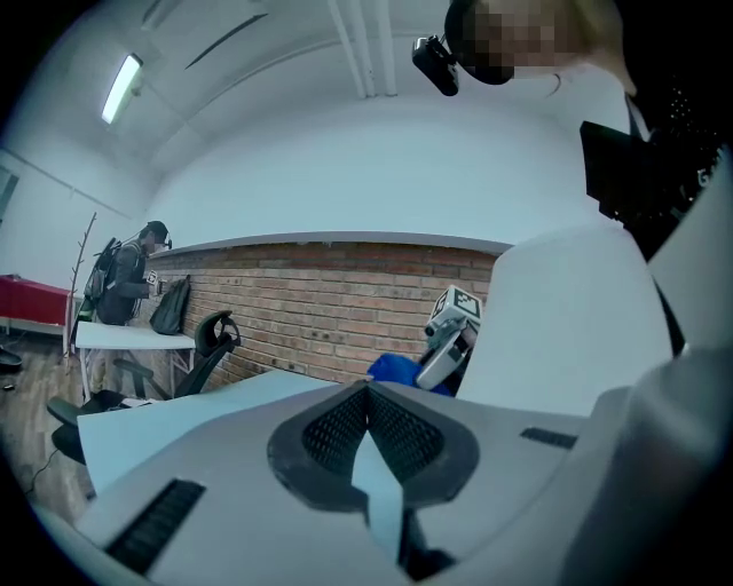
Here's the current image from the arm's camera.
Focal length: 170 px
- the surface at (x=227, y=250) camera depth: 1052 millimeters
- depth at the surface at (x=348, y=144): 859 millimeters
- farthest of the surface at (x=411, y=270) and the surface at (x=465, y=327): the surface at (x=411, y=270)
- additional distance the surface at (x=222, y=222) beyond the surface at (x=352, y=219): 180 millimeters
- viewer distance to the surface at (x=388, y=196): 745 millimeters
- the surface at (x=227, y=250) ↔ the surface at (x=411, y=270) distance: 1274 millimeters
